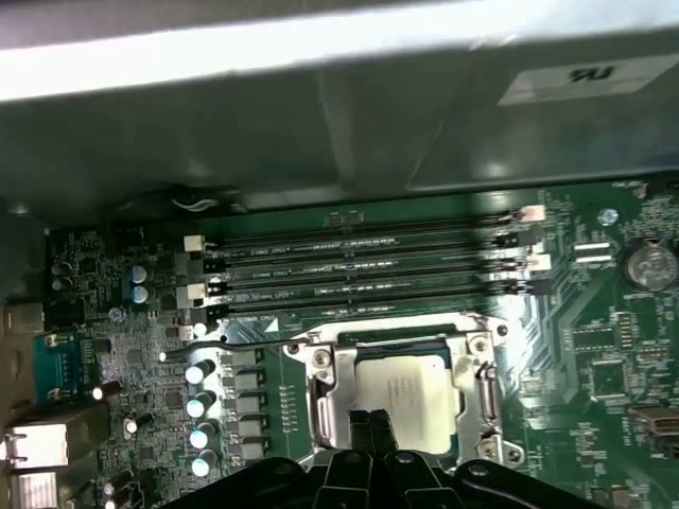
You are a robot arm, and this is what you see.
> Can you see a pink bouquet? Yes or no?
No.
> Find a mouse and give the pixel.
I can't spot any mouse.
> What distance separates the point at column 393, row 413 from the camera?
About 0.181 meters.
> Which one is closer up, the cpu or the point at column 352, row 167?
The point at column 352, row 167.
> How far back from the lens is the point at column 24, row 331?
About 0.172 meters.
